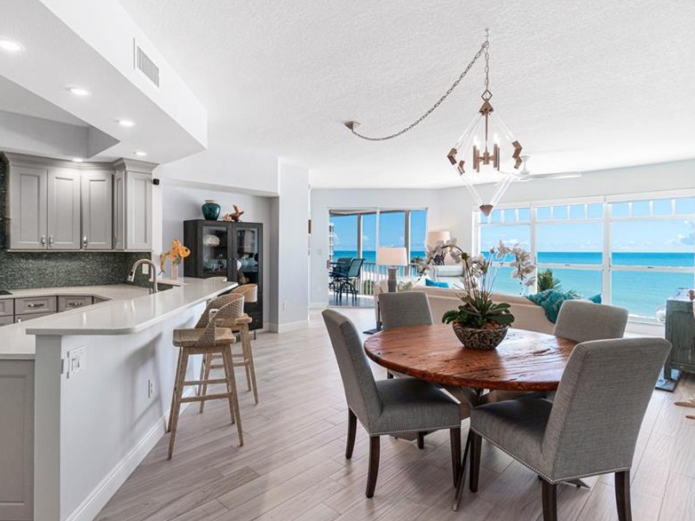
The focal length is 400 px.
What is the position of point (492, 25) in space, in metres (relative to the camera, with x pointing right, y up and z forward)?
(0.82, 1.35, 2.31)

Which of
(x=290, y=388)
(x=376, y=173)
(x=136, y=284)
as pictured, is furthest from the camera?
(x=376, y=173)

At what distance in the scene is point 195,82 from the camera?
118 inches

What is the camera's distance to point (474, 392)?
248cm

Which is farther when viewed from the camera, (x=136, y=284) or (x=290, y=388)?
(x=136, y=284)

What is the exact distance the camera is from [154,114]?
2.68m

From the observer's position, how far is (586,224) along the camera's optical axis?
23.5ft

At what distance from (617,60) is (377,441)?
2.93m

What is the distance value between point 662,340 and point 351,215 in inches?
315

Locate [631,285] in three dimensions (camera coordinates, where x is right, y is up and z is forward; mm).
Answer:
(10874, -933, 16168)

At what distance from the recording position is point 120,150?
3730 mm

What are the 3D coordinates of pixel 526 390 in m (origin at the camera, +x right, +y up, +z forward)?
(0.76, -0.55, 1.77)

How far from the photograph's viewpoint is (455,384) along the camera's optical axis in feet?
6.05

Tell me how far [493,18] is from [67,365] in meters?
2.77

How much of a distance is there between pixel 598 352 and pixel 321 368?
3.05m

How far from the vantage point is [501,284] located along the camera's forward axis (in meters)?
12.2

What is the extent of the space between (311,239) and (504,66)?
6089 mm

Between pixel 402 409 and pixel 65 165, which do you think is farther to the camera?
pixel 65 165

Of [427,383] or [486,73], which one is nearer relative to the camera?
[427,383]

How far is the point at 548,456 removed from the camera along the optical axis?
5.51ft

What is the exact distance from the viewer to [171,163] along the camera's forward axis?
180 inches

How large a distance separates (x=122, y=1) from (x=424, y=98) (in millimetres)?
2353

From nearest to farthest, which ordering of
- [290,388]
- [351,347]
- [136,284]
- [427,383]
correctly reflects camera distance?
[351,347] → [427,383] → [290,388] → [136,284]
